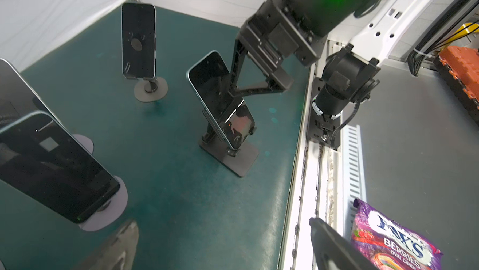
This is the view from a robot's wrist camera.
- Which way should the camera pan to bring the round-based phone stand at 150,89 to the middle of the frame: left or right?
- Left
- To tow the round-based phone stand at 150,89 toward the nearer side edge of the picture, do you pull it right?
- No
